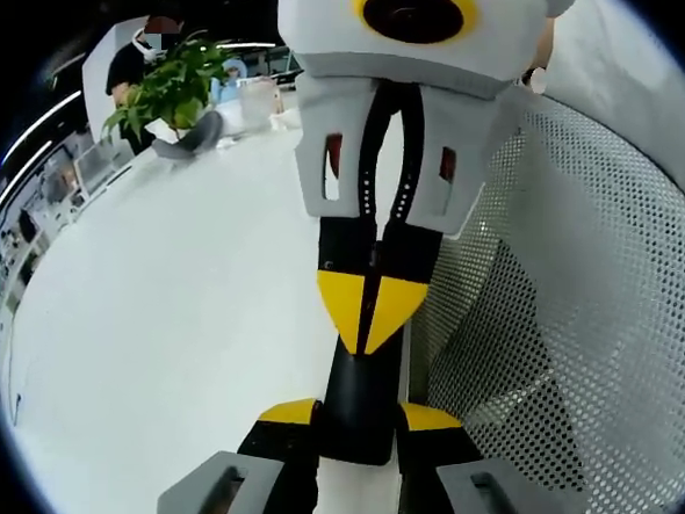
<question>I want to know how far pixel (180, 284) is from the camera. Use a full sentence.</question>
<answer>The scene depth at pixel (180, 284) is 189 mm.</answer>
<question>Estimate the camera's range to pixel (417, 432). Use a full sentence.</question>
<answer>The z-distance from the camera to pixel (417, 432) is 69 mm.</answer>
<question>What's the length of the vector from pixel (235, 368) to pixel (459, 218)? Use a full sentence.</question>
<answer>A straight line from pixel (235, 368) to pixel (459, 218) would be 151 mm long.</answer>
